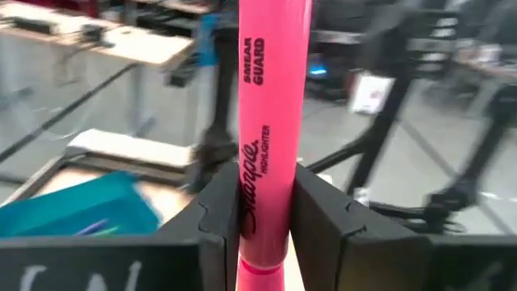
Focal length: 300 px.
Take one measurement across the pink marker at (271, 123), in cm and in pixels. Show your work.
Physical size ≈ 1.7 cm
Opposite edges: (239, 123), (301, 123)
Size in the image = 301 - 239 = 62 px
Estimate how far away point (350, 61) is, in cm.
29.4
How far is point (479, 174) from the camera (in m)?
0.65
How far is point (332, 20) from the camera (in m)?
0.29
